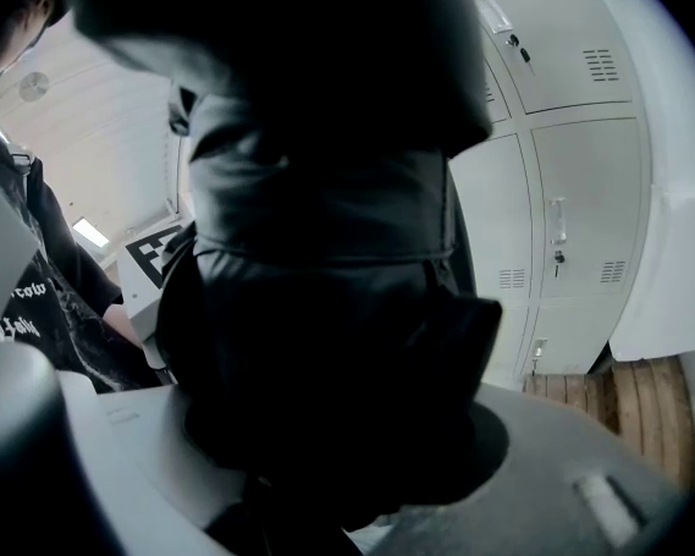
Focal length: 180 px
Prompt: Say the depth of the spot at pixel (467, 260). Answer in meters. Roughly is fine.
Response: 0.23 m.

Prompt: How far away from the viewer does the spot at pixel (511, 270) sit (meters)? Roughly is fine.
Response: 0.38 m.

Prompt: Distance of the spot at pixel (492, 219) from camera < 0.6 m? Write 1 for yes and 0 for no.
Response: 1

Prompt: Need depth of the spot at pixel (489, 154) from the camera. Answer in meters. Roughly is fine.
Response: 0.28 m.

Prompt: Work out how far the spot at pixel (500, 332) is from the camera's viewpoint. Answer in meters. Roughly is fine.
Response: 0.50 m.

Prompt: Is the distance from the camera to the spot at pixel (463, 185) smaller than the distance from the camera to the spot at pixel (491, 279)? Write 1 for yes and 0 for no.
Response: 1

